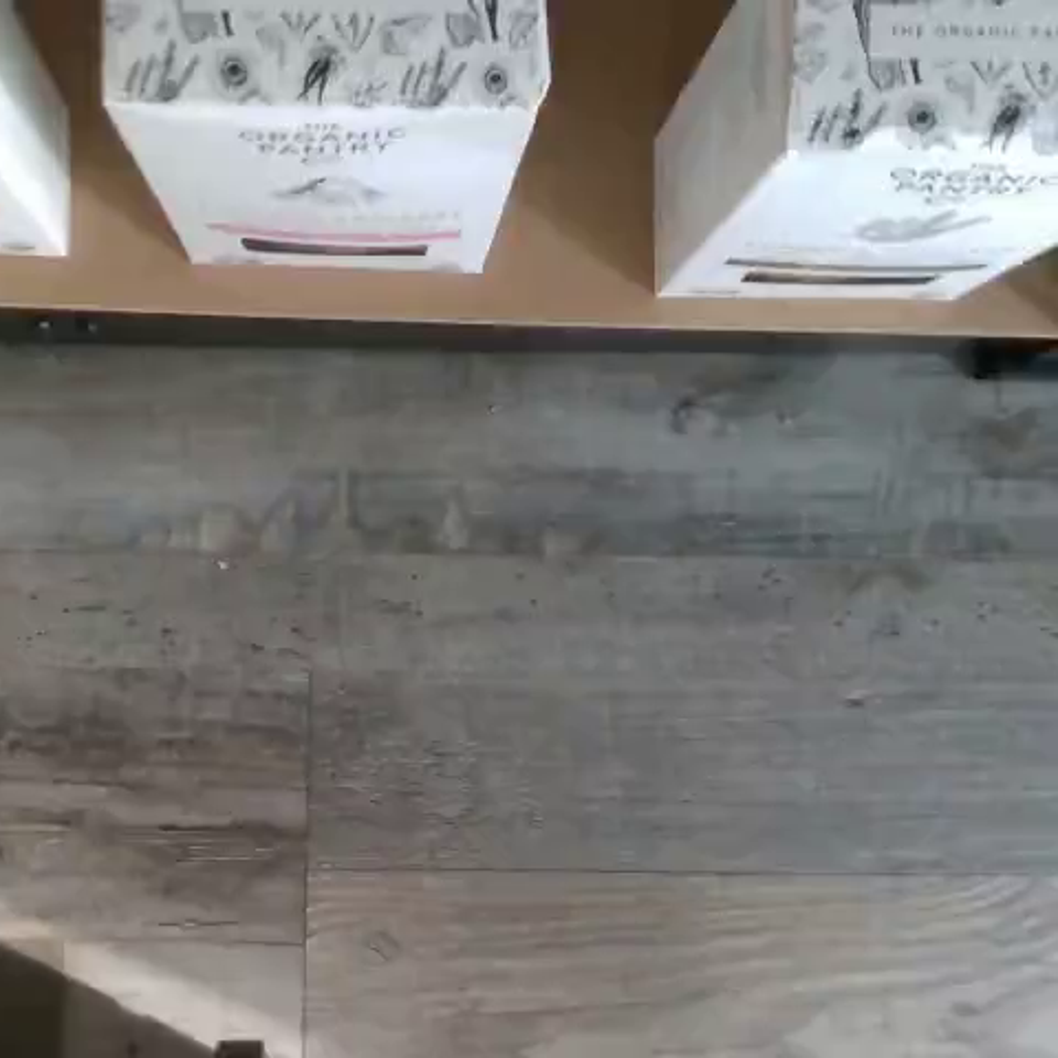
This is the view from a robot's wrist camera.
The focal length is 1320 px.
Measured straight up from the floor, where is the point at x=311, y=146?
Relative to the floor, the height of the point at x=311, y=146 is 22.6 cm.
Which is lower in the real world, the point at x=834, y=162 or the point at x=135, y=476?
Of the point at x=834, y=162 and the point at x=135, y=476, the point at x=135, y=476 is lower.
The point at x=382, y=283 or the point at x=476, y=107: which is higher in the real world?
Of the point at x=382, y=283 and the point at x=476, y=107, the point at x=476, y=107 is higher.
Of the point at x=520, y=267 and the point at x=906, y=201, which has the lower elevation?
Of the point at x=520, y=267 and the point at x=906, y=201, the point at x=520, y=267 is lower.
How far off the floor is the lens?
The camera is 60.8 cm above the floor.
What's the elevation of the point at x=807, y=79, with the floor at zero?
The point at x=807, y=79 is 25.7 cm above the floor.
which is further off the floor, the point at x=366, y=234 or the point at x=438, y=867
The one that's higher is the point at x=366, y=234.
